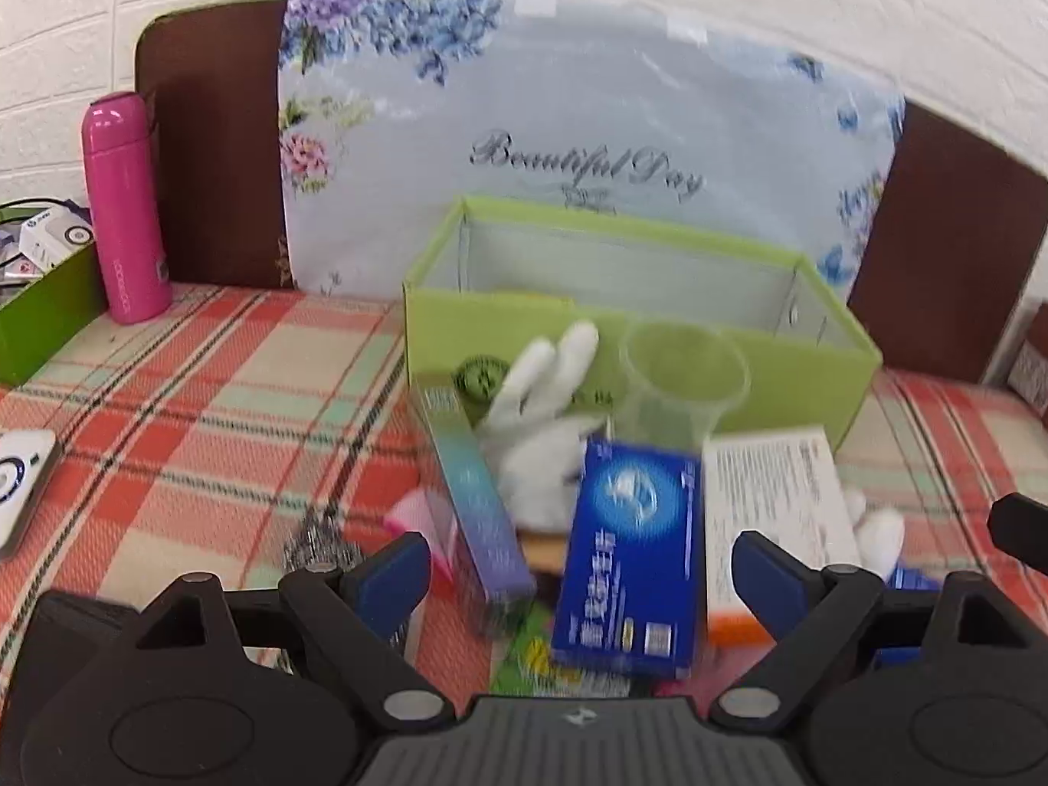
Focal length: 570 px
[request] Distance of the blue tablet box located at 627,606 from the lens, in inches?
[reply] 8.5 in.
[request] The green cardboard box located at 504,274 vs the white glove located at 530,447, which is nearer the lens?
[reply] The white glove.
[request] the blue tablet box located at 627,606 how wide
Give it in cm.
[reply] 5.7 cm.
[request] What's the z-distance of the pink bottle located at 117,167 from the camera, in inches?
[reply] 12.0 in.
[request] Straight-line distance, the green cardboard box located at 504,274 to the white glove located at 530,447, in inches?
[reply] 7.8 in.
